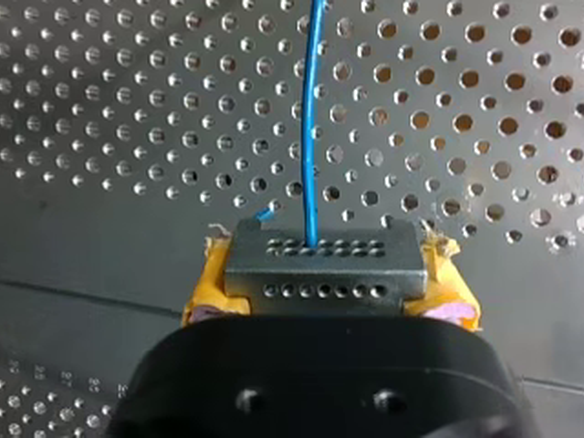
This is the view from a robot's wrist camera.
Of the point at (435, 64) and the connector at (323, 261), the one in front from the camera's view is the connector at (323, 261).
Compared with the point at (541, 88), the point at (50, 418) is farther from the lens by 11 centimetres.
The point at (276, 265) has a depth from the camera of 12 centimetres.
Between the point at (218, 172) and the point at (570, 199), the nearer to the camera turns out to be the point at (570, 199).
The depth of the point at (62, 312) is 35 centimetres.
